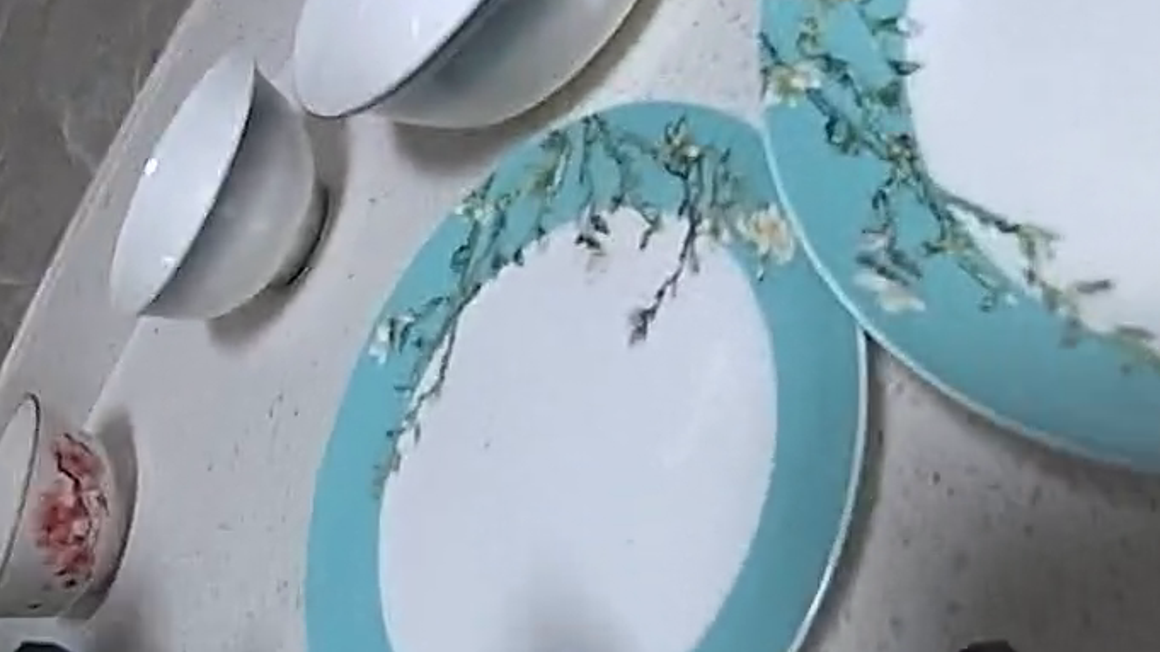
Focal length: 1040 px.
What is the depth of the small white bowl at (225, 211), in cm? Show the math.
Actual size: about 9.3 cm
Opposite edges: (179, 319), (277, 90)
Size in the image = sqrt((277 - 179)^2 + (319 - 90)^2) = 249 px
Depth = focal length * actual size / size in the image = 1040 * 9.3 / 249 = 38.8 cm
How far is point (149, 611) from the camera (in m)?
0.413
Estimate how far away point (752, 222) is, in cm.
21.9
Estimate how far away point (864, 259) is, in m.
0.167
